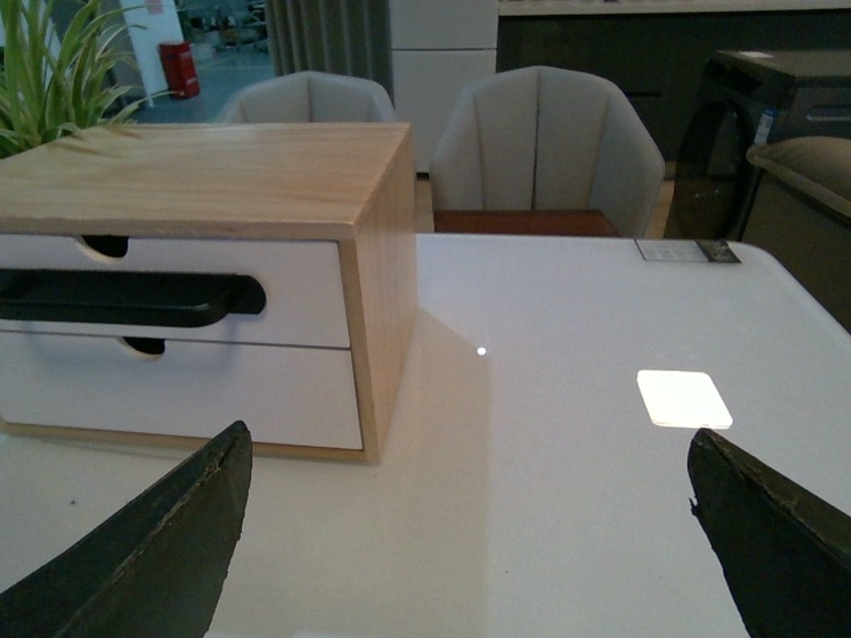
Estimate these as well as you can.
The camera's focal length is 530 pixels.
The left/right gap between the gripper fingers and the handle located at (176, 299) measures 7 in left.
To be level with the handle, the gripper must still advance 9 in.
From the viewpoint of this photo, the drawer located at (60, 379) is 16 in away.
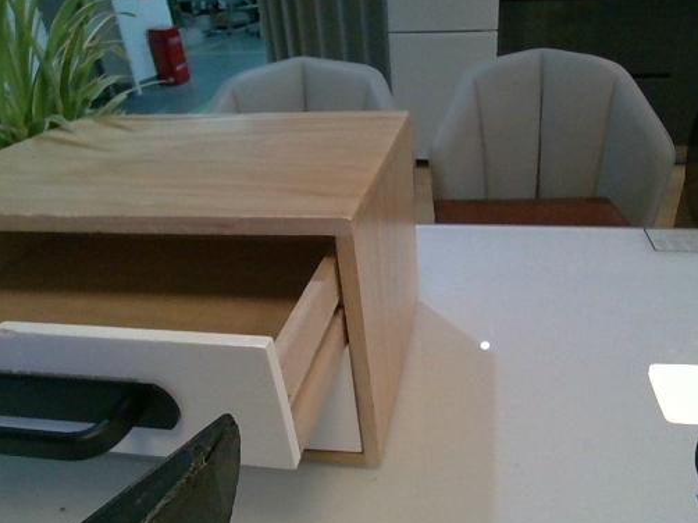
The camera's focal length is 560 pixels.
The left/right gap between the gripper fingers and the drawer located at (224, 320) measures 6 in left.
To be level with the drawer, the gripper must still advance 10 in.
